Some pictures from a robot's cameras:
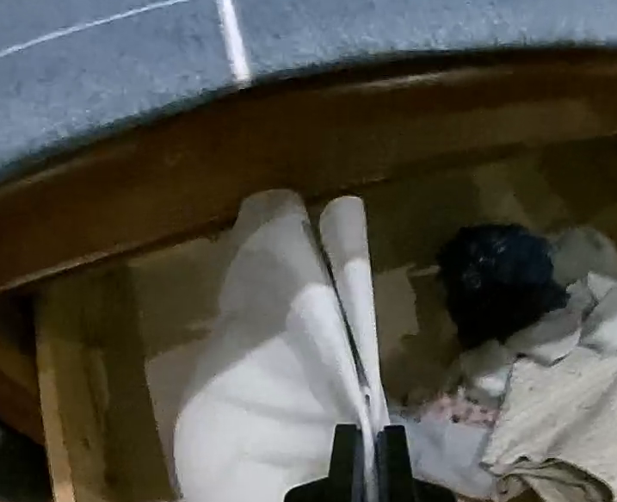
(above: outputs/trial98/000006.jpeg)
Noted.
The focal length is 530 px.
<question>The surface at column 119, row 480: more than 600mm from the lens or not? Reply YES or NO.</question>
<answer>NO</answer>
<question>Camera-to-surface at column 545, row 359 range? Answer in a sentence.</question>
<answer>In this image, the depth of the surface at column 545, row 359 is roughly 237mm.</answer>
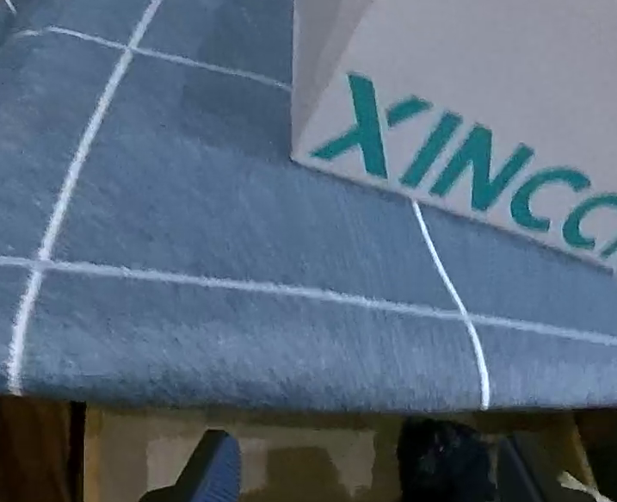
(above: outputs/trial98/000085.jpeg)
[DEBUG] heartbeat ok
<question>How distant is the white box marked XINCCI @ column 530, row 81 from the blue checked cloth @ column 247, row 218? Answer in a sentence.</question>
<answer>The Euclidean distance from the blue checked cloth @ column 247, row 218 to the white box marked XINCCI @ column 530, row 81 measures 108mm.</answer>
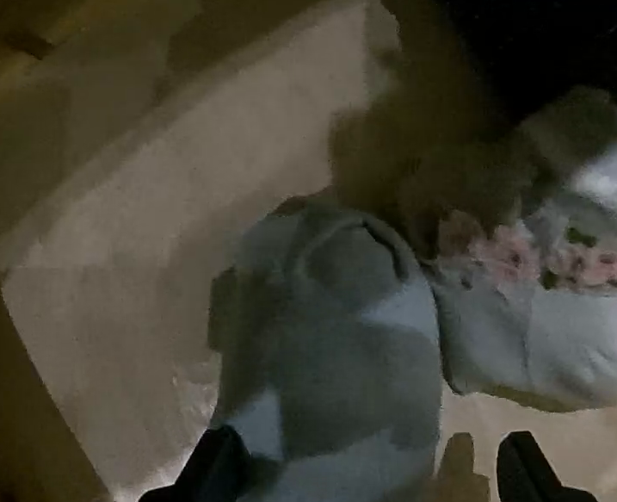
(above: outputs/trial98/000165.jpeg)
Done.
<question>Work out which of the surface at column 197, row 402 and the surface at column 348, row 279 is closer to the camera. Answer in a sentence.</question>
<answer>The nearer to the camera, of the surface at column 197, row 402 and the surface at column 348, row 279, is the surface at column 348, row 279.</answer>
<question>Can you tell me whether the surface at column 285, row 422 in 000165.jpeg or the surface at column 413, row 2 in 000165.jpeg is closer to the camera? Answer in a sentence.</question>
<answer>Of the surface at column 285, row 422 in 000165.jpeg and the surface at column 413, row 2 in 000165.jpeg, the lower depth value goes to the surface at column 285, row 422 in 000165.jpeg.</answer>
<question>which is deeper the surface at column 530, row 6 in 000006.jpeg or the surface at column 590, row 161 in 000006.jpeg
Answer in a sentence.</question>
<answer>Comparing the surface at column 530, row 6 in 000006.jpeg with the surface at column 590, row 161 in 000006.jpeg, the object at greater depth is the surface at column 590, row 161 in 000006.jpeg.</answer>
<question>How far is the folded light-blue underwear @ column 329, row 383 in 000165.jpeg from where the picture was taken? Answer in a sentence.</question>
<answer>Relative to the camera, the folded light-blue underwear @ column 329, row 383 in 000165.jpeg sits at a depth of 115mm.</answer>
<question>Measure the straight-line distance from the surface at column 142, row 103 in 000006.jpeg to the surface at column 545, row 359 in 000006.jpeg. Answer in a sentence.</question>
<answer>The direct distance between the surface at column 142, row 103 in 000006.jpeg and the surface at column 545, row 359 in 000006.jpeg works out to 224mm.</answer>
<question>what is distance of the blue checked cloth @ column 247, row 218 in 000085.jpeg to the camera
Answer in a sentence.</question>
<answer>The camera sees the blue checked cloth @ column 247, row 218 in 000085.jpeg at a depth of 165mm.</answer>
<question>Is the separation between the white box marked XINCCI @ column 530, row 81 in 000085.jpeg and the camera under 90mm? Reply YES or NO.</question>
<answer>NO</answer>
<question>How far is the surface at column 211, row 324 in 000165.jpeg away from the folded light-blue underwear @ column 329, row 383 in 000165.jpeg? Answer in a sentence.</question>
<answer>The distance separating the surface at column 211, row 324 in 000165.jpeg and the folded light-blue underwear @ column 329, row 383 in 000165.jpeg is roughly 62mm.</answer>
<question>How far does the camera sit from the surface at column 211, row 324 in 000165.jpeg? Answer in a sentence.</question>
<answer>The range from the camera to the surface at column 211, row 324 in 000165.jpeg is 165mm.</answer>
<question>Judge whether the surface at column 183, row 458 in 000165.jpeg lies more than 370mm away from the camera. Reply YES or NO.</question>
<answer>NO</answer>
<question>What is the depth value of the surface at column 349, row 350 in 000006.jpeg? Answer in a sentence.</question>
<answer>The distance between the camera and the surface at column 349, row 350 in 000006.jpeg comes out to 128mm.</answer>
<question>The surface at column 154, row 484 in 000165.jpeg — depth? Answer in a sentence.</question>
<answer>The surface at column 154, row 484 in 000165.jpeg sits 163mm from the camera.</answer>
